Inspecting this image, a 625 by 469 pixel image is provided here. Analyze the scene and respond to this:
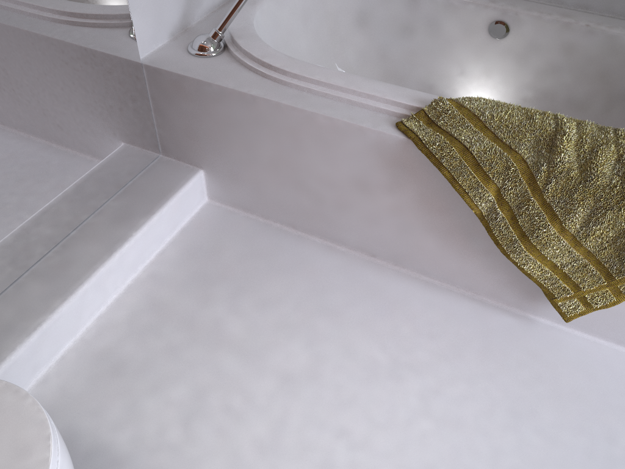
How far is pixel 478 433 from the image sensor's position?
1266 mm

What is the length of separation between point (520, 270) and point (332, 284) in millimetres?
513

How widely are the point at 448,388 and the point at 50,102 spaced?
1.19 m

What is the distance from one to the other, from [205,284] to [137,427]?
1.45ft

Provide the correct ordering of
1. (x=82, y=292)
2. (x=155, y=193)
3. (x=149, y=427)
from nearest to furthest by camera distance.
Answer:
(x=149, y=427) → (x=82, y=292) → (x=155, y=193)

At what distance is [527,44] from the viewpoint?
188 centimetres

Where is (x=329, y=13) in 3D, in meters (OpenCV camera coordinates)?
(0.06, -0.83, 2.03)

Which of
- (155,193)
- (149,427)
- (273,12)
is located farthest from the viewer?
(273,12)

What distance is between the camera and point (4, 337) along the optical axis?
127 cm

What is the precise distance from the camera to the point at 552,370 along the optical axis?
1.39 m

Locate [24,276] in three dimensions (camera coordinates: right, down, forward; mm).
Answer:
(-743, 108, 1398)

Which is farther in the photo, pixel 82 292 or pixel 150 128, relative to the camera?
pixel 150 128

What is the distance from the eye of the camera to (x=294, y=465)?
120cm

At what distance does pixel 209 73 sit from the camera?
1519mm

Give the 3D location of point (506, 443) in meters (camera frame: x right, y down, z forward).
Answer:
(0.45, 0.48, 1.25)

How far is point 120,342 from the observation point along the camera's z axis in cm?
141

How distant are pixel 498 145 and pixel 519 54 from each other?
2.69ft

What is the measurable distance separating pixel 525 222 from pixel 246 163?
0.80m

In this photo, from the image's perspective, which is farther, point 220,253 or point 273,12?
point 273,12

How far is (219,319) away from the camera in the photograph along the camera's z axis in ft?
4.84

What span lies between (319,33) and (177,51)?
0.65 metres

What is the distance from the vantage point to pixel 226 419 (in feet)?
4.18
